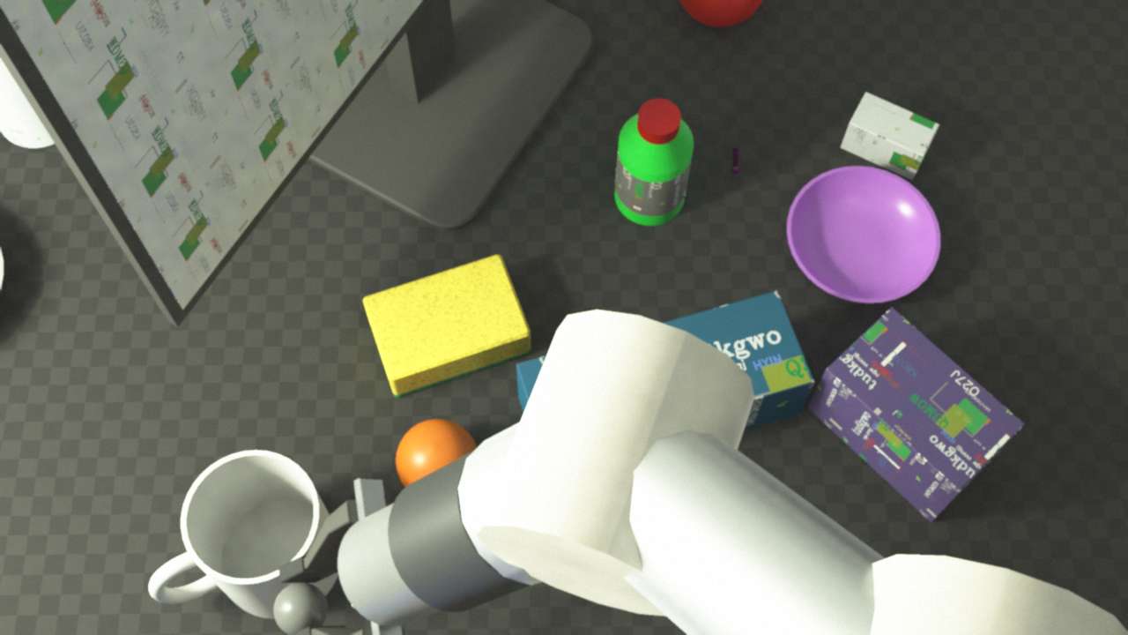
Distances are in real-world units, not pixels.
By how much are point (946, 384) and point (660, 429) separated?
410mm

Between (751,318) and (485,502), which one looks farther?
(751,318)

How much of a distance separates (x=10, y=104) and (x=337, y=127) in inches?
9.42

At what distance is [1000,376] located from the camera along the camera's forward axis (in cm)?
102.3

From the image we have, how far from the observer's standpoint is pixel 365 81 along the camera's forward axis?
0.969 metres

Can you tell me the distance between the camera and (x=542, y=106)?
1102 mm

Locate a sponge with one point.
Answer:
(448, 325)

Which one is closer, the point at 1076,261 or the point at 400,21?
the point at 400,21

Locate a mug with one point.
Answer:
(245, 531)

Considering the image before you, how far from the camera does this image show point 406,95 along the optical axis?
110.0cm

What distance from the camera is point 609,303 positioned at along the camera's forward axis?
104.5cm

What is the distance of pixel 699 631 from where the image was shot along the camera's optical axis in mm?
555

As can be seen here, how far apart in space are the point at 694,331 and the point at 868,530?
18.5cm

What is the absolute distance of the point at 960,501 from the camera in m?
0.985

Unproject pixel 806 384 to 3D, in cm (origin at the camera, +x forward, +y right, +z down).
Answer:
(94.9, 16.5, 4.5)

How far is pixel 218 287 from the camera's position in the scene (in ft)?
3.441

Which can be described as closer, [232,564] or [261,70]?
[261,70]

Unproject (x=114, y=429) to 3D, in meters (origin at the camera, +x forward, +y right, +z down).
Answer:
(1.003, -0.322, 0.080)

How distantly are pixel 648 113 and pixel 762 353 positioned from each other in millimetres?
185
